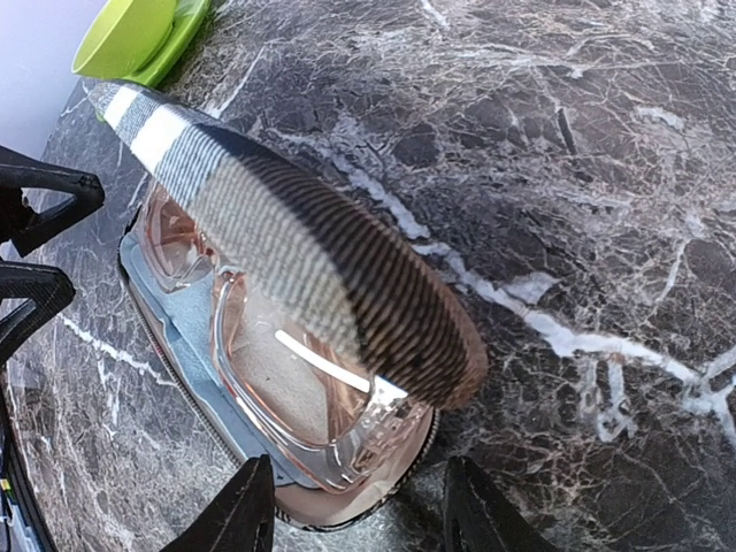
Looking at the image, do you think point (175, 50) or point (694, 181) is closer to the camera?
point (694, 181)

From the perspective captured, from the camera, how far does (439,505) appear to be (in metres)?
0.10

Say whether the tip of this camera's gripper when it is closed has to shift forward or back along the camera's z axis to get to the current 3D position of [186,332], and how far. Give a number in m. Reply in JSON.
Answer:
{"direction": "forward", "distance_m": 0.030}

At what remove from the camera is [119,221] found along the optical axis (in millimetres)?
224

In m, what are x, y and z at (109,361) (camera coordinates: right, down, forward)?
(-0.144, 0.049, 0.196)

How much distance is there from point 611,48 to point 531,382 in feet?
0.36

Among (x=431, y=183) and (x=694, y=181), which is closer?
(x=694, y=181)

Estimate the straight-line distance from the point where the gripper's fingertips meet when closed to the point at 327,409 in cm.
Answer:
2.0

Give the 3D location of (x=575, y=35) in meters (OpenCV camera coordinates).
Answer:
(0.075, -0.084, 0.104)

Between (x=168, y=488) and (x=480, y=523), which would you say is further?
(x=168, y=488)

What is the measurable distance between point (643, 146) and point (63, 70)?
71.6 centimetres

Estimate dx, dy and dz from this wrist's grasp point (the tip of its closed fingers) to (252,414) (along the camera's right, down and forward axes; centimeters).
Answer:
(-3.0, -1.2, 1.2)

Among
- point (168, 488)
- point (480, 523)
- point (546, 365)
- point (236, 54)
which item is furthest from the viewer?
point (236, 54)

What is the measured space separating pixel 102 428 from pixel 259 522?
6.67 inches

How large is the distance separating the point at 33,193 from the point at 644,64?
62.4 centimetres

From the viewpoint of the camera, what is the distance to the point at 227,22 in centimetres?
22.0

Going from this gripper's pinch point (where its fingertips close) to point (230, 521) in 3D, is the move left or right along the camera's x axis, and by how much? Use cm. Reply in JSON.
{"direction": "left", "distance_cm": 2.5}

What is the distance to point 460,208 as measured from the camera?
0.11 meters

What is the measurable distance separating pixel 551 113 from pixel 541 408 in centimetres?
8.7

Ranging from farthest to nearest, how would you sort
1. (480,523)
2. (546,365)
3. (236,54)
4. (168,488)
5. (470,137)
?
(236,54) > (168,488) > (470,137) > (546,365) > (480,523)

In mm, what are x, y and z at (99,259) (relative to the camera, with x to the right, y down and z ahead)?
(-175, -12, 228)

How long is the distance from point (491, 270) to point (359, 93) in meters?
0.09

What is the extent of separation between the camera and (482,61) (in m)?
0.12

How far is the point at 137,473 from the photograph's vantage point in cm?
16.5

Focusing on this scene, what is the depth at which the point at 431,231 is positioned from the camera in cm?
11.7

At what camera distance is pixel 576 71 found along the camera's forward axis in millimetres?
102

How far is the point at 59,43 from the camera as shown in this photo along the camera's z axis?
42.0 cm
